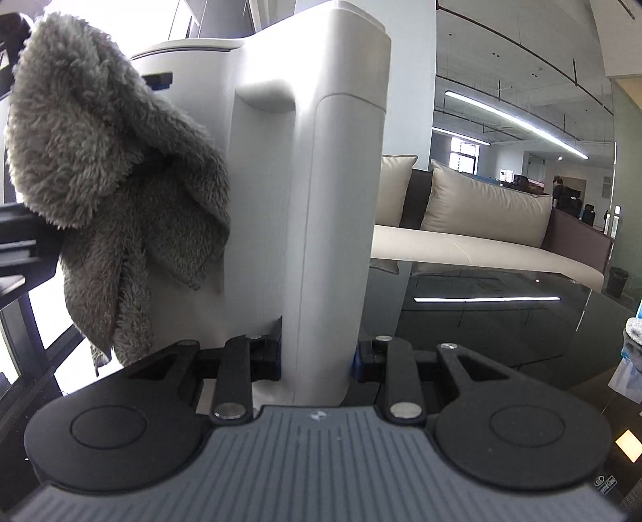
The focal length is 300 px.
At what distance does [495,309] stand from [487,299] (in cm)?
4.0

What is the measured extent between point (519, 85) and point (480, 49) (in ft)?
5.557

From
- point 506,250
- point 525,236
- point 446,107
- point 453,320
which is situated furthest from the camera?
point 446,107

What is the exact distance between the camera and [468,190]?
151.5cm

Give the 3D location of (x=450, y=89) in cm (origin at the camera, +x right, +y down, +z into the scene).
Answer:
(298.3, -380.5, 544.1)

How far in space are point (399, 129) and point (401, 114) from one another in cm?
11.0

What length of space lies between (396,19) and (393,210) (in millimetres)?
1410

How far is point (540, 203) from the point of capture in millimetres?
1493

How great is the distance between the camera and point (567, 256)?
4.393 feet

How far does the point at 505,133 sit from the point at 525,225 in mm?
5938

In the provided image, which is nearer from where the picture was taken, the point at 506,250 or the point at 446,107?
the point at 506,250

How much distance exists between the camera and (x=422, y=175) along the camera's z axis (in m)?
1.600

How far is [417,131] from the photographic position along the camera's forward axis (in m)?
1.740

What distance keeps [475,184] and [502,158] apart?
576.3 centimetres

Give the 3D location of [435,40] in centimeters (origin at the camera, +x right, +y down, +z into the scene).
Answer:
(83.1, -153.9, 156.3)

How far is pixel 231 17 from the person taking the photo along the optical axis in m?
2.807

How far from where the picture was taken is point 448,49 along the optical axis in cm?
425.2

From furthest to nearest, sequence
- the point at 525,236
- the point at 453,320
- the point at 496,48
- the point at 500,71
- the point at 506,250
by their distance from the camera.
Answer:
1. the point at 500,71
2. the point at 496,48
3. the point at 525,236
4. the point at 506,250
5. the point at 453,320

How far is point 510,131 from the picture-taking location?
5.613 m

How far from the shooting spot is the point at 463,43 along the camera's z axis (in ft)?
12.683

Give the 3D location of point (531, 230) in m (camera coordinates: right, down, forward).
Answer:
(1.348, -0.181, 1.528)

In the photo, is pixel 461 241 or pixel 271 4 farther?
pixel 271 4

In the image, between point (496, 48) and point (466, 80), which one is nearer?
point (496, 48)
